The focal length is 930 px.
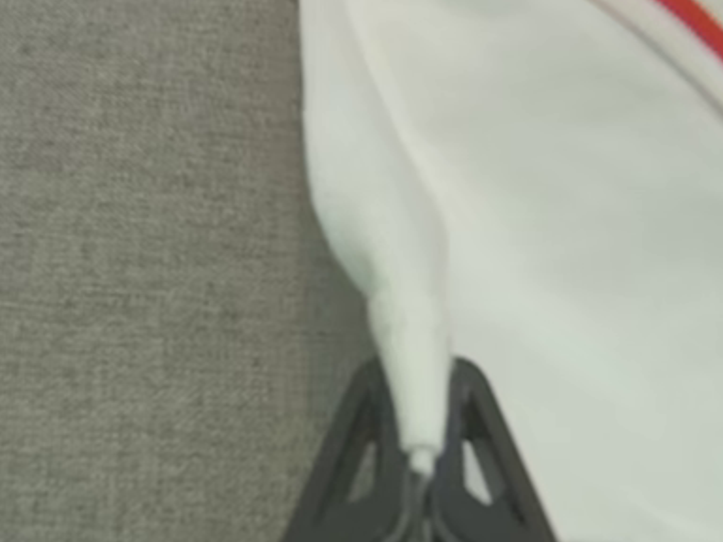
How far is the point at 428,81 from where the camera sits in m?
0.141

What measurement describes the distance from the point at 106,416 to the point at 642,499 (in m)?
0.077

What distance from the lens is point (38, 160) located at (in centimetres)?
15.3

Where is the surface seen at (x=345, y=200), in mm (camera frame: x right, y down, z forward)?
(-2, -9, 120)

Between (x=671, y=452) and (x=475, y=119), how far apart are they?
0.189 ft

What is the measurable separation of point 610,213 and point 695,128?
0.059ft

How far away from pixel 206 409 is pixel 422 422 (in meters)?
0.054

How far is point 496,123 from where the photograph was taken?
14.0 cm

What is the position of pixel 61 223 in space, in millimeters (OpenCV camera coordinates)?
(-47, -8, 147)

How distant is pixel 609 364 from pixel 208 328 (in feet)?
0.200

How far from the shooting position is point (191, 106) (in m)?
0.165

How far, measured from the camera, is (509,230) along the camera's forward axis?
138 millimetres

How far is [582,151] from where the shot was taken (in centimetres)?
13.9

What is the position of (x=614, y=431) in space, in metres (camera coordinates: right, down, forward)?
(0.037, 0.023, 0.131)

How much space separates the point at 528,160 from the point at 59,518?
3.32 inches

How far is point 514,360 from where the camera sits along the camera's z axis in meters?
0.131

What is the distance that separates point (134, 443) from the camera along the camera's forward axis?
0.129 m

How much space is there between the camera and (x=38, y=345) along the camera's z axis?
0.442 ft
